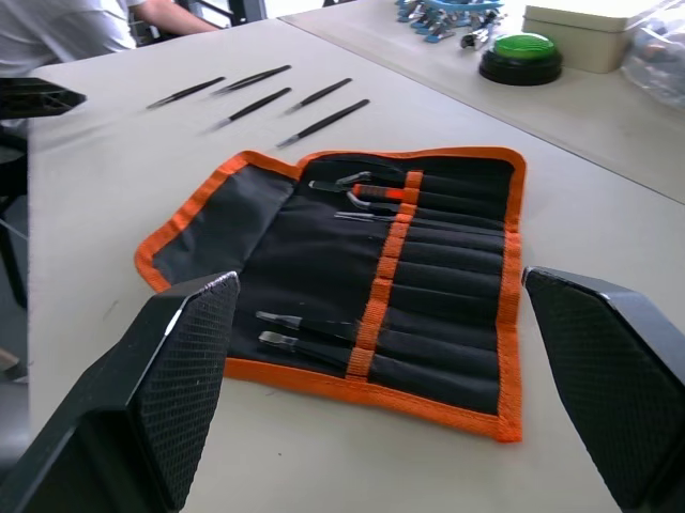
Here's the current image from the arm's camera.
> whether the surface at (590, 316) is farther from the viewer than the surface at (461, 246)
no
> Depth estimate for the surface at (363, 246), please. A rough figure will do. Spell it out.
two hundred forty-seven millimetres
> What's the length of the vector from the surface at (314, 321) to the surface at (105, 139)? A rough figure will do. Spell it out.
three hundred twenty-six millimetres
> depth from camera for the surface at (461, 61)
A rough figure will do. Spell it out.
four hundred seventy-four millimetres
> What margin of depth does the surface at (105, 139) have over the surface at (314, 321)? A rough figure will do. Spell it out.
one hundred ninety-three millimetres
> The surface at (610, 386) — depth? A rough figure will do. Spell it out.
seventy millimetres
